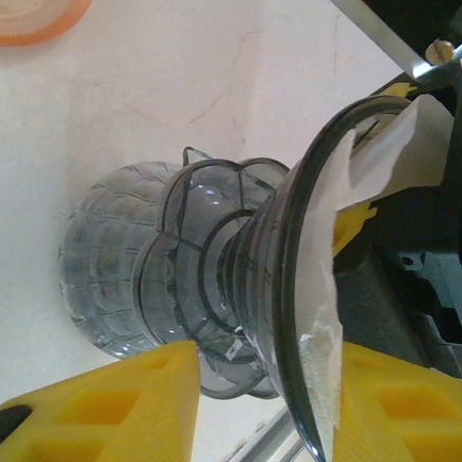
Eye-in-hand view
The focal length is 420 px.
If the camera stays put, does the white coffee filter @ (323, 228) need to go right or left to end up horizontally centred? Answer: left
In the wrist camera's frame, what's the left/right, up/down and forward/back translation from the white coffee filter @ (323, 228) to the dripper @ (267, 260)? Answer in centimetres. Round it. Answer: left 1, down 1, forward 1
